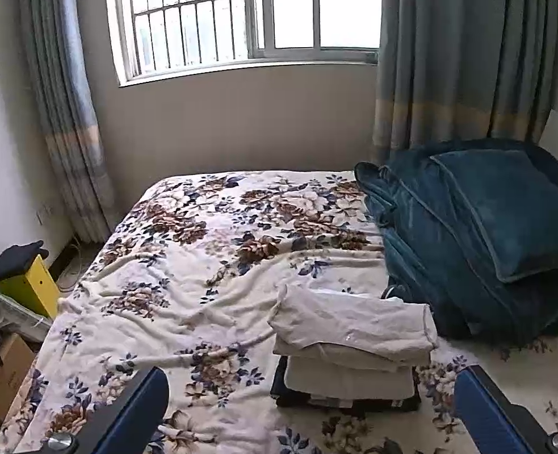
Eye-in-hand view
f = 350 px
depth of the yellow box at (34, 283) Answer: about 138cm
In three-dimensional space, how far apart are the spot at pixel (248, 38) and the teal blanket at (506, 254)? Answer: about 170cm
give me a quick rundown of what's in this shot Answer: An open gripper faces a bed with a floral cover, a stack of folded clothes in front, a dark teal bedding pile on the right, and a curtained window behind.
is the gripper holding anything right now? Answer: No, the gripper is open and there's nothing between its fingers.
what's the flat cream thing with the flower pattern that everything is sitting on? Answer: It's a bed covered with a floral sheet or blanket.
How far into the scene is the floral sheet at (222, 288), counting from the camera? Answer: about 108cm
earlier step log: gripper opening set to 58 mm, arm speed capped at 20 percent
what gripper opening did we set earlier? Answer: The gripper opening was set to 58 mm.
